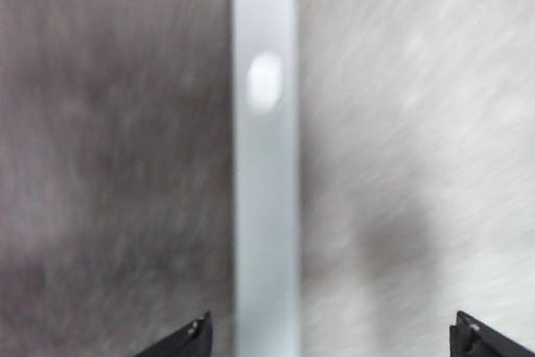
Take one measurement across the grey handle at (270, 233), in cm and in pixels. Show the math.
Real span ≈ 2.2 cm
Endpoints: (235, 233), (298, 233)
Span in pixels = 298 − 235 = 63 px
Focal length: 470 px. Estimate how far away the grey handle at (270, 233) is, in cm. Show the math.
Depth = focal length × real span ÷ span in pixels = 470 × 2.2 ÷ 63 = 16.4 cm
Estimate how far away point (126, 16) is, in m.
0.149
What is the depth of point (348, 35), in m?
0.178
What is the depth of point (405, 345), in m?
0.173
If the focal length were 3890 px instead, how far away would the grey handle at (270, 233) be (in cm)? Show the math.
Depth = focal length × real span ÷ span in pixels = 3890 × 2.2 ÷ 63 = 135.8 cm
